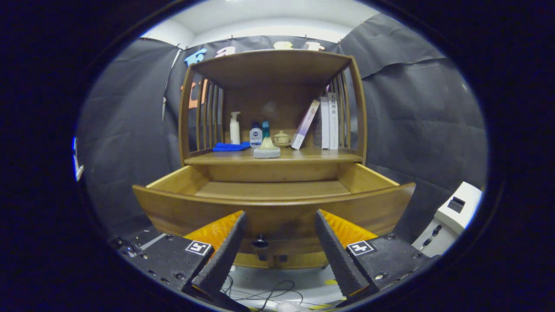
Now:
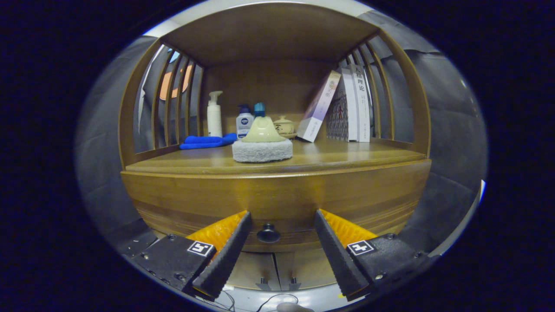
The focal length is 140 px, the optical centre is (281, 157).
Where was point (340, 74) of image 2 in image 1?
[319, 102]
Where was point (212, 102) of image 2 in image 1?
[233, 120]
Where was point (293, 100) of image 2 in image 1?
[289, 118]
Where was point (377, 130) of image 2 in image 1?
[341, 141]
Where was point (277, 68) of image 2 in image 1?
[279, 93]
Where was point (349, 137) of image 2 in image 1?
[322, 146]
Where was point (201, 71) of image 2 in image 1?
[222, 92]
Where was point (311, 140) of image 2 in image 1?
[297, 148]
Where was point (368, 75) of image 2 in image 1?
[339, 100]
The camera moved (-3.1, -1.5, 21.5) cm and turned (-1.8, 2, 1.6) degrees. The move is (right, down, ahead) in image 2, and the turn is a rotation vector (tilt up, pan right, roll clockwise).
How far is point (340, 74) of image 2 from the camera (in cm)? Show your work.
Match in image 1: (319, 102)
Lens distortion: too large to triangulate
Depth: about 28.5 cm
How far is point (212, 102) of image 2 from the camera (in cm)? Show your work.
Match in image 1: (233, 120)
Lens distortion: too large to triangulate
Depth: about 36.7 cm
